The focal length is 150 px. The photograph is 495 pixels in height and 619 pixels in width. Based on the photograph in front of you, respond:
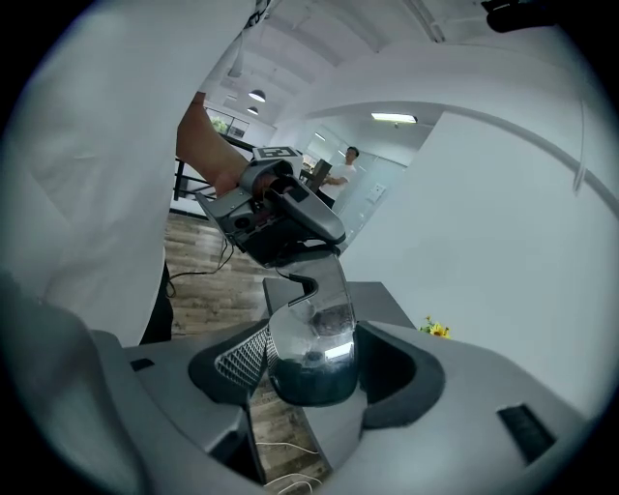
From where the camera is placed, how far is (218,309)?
3.042ft

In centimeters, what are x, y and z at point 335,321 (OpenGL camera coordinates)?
(1.7, -5.4, -10.1)

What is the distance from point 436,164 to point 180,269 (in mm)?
2035

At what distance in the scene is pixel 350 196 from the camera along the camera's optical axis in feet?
10.913

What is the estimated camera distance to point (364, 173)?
3081 mm

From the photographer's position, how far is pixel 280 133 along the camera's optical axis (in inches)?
135.64

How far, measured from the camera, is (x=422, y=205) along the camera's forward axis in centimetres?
75.8

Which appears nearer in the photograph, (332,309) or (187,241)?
(332,309)

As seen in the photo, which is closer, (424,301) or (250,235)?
(250,235)

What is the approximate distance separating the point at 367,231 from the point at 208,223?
174.8cm

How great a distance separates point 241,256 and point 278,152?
1.438 m

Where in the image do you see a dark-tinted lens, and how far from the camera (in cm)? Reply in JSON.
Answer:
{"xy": [311, 357], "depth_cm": 9.0}

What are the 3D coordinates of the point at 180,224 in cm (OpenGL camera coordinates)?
(-147.6, 27.0, -129.9)

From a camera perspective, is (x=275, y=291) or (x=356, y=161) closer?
(x=275, y=291)

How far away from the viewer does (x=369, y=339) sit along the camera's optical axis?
7.9cm

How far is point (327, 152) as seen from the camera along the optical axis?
3.445 m

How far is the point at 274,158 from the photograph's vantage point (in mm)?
174

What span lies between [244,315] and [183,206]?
62.52 inches
